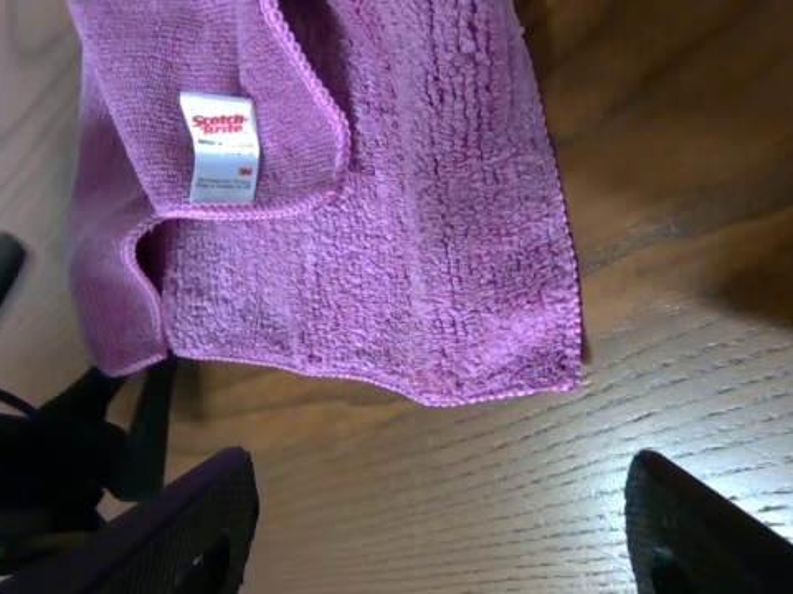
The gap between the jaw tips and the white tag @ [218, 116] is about 13 centimeters.
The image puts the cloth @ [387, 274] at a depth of 16 centimeters.
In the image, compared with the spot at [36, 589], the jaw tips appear higher.
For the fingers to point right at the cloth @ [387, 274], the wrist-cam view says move up.
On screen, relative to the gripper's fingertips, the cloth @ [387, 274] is higher.
